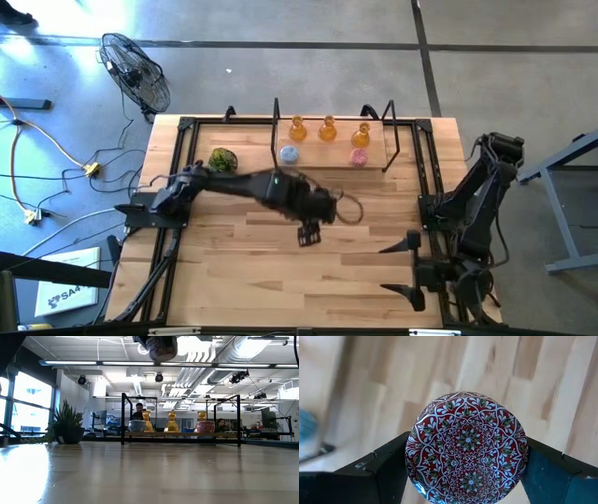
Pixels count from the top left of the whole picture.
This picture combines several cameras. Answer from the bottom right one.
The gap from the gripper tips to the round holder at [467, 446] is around 1.2 inches.
